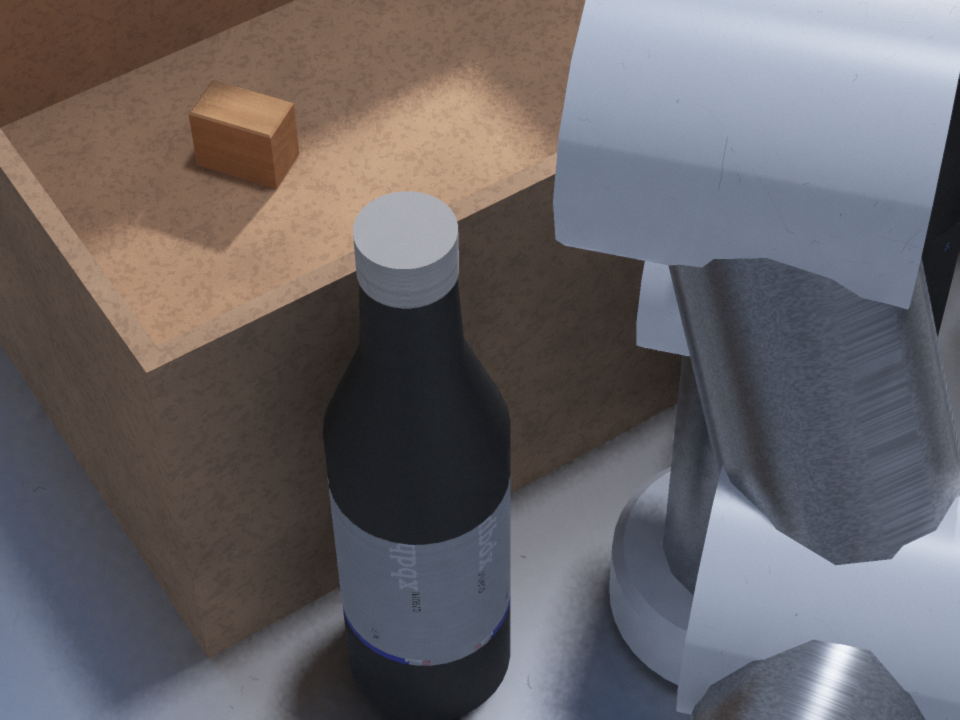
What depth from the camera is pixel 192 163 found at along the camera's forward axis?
36.79 inches

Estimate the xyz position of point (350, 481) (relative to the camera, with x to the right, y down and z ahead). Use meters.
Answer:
(-0.040, 0.038, 0.660)

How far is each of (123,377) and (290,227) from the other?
0.239 metres

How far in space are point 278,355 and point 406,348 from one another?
0.244 feet

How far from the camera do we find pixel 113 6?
3.082 ft

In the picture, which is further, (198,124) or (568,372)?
(198,124)

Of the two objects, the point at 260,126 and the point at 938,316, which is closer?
the point at 938,316

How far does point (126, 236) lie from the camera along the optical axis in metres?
0.908

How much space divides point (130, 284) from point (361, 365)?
0.276 meters

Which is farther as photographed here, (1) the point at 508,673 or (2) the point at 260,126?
(2) the point at 260,126

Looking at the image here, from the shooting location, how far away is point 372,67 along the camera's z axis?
0.972m

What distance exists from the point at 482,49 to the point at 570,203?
0.567 metres

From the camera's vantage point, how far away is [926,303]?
44.4 centimetres

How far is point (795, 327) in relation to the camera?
42.7cm

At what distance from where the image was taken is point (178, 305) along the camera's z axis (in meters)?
0.883

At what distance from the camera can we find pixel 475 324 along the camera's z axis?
731 millimetres

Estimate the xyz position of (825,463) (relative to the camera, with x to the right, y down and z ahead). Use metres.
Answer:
(0.071, 0.021, 0.436)

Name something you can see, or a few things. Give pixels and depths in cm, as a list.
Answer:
- block (244, 134): 90.3 cm
